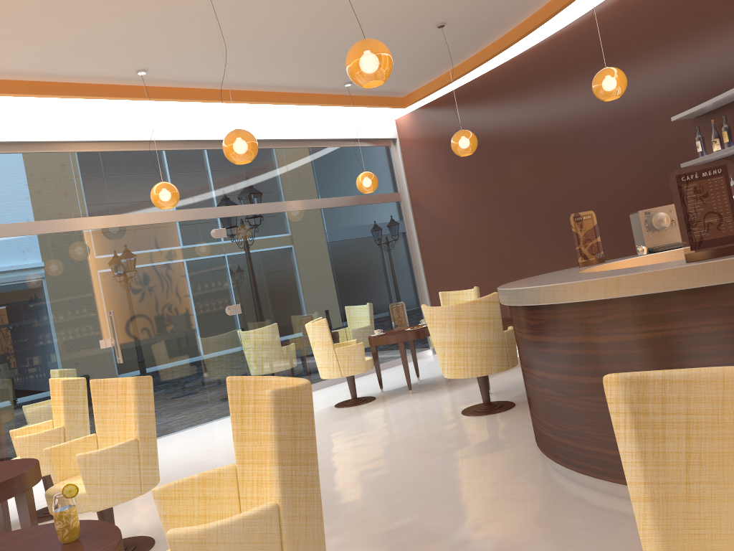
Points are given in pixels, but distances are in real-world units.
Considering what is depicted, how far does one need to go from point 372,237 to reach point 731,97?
5.35 m

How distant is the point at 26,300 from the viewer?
6.71m

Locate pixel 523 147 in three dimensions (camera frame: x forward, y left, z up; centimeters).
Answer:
(826, -204, 166)

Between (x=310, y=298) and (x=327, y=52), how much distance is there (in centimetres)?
328

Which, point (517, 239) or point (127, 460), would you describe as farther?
point (517, 239)

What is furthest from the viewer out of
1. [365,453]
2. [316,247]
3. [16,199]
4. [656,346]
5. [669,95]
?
[316,247]

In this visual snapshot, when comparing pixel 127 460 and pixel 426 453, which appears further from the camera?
pixel 426 453

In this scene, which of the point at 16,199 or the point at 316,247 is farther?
the point at 316,247

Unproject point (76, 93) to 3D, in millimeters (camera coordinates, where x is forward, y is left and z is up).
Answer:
(6791, 3105, 1941)

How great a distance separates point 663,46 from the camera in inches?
245

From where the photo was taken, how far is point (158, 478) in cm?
381

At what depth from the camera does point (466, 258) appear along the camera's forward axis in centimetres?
940

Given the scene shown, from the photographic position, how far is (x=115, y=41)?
6.03 m

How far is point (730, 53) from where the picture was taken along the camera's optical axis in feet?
17.9

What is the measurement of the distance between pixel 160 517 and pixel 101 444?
1.93 metres

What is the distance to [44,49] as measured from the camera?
5913 millimetres

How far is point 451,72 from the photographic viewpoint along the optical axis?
348 inches

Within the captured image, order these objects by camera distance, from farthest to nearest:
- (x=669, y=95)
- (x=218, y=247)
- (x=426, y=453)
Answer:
(x=218, y=247), (x=669, y=95), (x=426, y=453)

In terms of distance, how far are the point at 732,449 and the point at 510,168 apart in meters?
7.64

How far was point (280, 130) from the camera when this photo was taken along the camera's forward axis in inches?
348

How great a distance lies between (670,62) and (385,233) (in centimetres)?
476

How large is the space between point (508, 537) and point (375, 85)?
2.75 metres

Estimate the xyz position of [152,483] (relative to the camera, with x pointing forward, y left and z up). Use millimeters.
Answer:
(3706, 1251, -1210)
